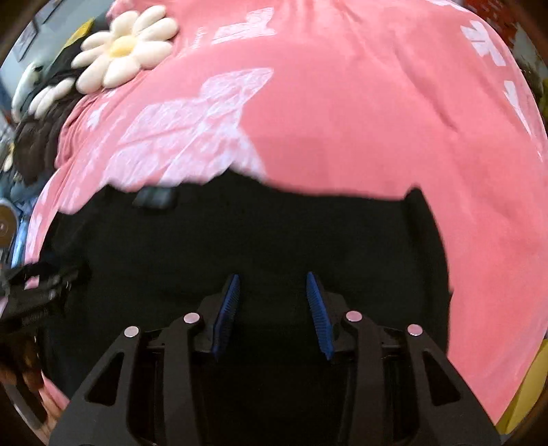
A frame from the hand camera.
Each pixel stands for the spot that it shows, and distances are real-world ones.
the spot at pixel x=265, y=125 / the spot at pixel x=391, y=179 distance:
5.2 inches
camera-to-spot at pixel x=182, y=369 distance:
1.9 inches
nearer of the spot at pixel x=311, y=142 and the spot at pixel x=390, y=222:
the spot at pixel x=390, y=222
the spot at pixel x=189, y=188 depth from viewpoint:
6.2 inches
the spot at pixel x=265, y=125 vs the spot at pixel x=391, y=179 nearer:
the spot at pixel x=391, y=179
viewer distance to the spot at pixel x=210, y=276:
4.8 inches
